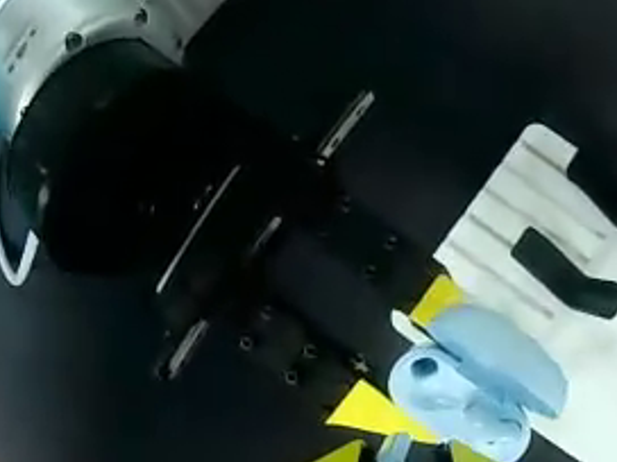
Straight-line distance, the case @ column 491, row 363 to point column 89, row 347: 0.296 metres.
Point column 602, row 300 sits 0.212 metres from the camera.
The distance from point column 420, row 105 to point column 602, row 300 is 0.168 metres.
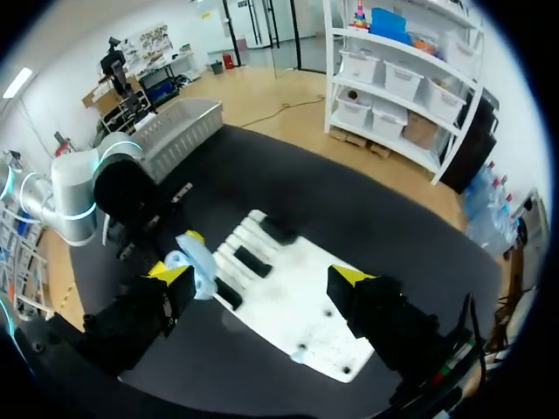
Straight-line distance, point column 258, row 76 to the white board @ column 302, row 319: 3.564 metres.
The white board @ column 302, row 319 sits 0.217 metres from the camera.
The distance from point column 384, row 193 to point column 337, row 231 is 0.137 metres.
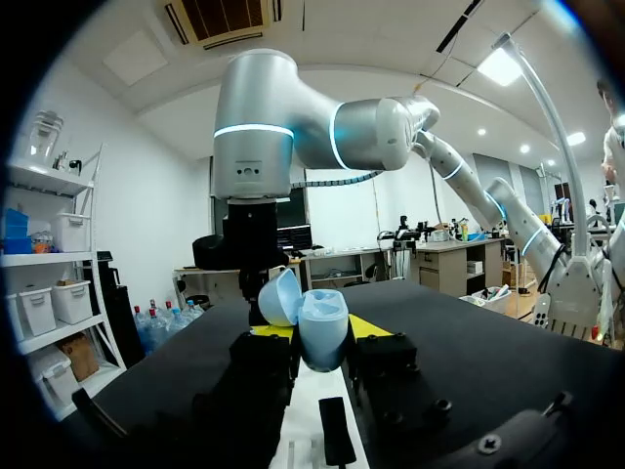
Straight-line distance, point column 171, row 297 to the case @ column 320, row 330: 2.727 metres.
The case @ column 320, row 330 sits 0.093 metres from the camera.
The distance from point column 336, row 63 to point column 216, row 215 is 2.703 metres.
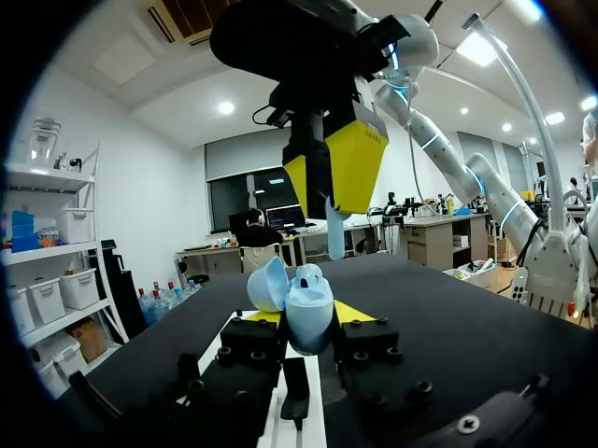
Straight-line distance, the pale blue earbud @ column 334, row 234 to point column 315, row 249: 2.769 metres.
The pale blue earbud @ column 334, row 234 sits 0.091 metres from the camera.
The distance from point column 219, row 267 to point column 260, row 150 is 1.947 metres.
